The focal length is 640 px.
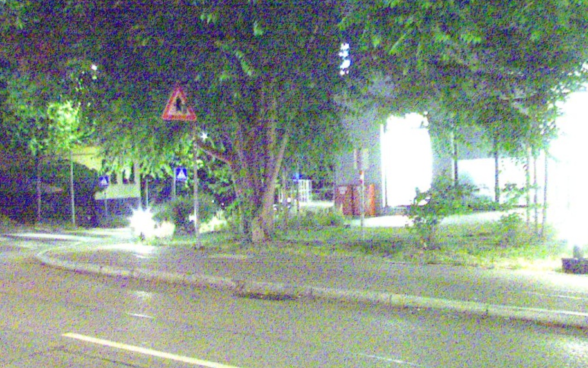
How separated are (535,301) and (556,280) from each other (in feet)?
4.51

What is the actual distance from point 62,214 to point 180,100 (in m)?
28.0

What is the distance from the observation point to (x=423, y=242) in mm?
12581

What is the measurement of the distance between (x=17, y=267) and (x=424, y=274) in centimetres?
768

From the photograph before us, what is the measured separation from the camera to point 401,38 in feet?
27.7

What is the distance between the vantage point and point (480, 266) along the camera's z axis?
982 cm

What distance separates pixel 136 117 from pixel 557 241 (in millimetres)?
8365

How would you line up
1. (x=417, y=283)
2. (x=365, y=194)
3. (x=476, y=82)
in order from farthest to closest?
(x=365, y=194) > (x=476, y=82) > (x=417, y=283)

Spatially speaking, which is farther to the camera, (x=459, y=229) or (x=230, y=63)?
(x=459, y=229)

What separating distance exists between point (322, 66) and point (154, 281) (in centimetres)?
434

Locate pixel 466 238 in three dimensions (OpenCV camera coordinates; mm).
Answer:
(3424, 1072, 13556)

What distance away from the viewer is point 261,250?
1204 centimetres

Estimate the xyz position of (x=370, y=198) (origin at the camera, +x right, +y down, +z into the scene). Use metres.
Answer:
(2.80, 0.56, 24.79)

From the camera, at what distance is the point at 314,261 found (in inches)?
408

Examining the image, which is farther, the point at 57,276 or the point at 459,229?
the point at 459,229

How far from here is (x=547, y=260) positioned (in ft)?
33.8

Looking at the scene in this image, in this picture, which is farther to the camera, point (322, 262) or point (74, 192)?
point (74, 192)

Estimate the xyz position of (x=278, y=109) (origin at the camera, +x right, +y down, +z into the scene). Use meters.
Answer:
(-0.30, -1.24, 11.20)

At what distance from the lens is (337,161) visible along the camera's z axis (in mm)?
15327

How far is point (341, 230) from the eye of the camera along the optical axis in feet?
58.1

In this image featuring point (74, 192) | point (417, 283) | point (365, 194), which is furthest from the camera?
point (74, 192)

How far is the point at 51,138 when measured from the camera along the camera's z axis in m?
31.4

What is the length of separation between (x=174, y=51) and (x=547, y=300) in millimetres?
7476
